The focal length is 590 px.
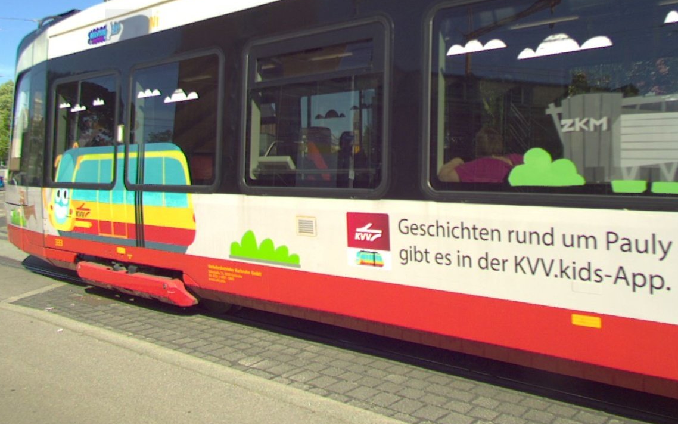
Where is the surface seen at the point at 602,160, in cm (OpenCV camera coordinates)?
(140, -27, 315)

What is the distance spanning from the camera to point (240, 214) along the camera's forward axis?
4.97 metres

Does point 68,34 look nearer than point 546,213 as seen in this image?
No

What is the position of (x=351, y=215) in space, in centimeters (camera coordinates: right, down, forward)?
(9, 2, 423)

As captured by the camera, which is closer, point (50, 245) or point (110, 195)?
point (110, 195)

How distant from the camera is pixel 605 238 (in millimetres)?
3140

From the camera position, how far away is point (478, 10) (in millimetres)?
3560

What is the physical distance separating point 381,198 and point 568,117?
133cm

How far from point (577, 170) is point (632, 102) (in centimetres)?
44

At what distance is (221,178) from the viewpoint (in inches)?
201

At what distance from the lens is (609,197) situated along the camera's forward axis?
3.15 m

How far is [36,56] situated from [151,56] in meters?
3.06

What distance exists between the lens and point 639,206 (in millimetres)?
3027

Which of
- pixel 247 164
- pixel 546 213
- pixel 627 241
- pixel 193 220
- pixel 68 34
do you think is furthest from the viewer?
pixel 68 34

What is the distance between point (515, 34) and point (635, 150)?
0.94m

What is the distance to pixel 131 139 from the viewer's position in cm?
617

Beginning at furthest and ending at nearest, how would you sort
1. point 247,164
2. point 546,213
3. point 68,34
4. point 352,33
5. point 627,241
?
point 68,34, point 247,164, point 352,33, point 546,213, point 627,241

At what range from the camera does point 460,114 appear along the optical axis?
365 cm

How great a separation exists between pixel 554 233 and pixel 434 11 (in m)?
1.62

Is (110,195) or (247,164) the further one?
(110,195)

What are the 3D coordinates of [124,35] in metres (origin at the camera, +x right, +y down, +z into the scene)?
(-2.25, -1.79, 6.10)

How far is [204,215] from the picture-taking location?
5.28 m

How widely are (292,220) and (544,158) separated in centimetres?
195
